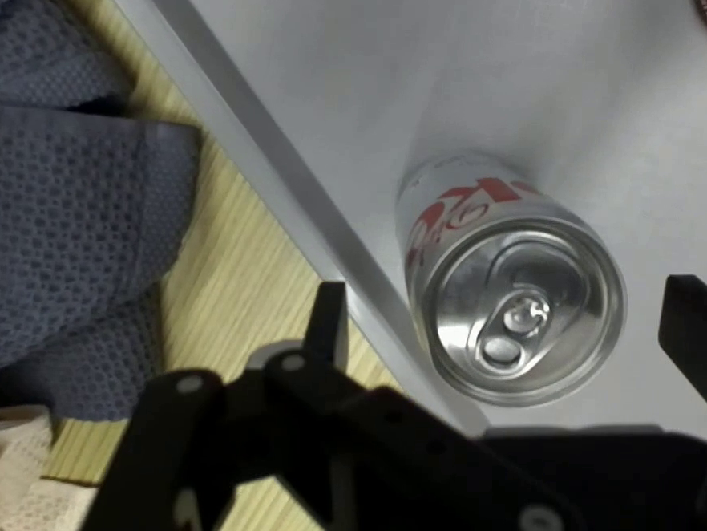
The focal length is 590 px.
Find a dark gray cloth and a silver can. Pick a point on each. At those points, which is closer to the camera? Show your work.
Dark gray cloth: at (34, 195), depth ≈ 21.2 cm
Silver can: at (515, 285), depth ≈ 14.8 cm
Compare the depths: 14.8 < 21.2
Closer to the camera: silver can
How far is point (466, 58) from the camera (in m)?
0.233
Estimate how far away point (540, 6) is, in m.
0.228
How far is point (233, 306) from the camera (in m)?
0.263
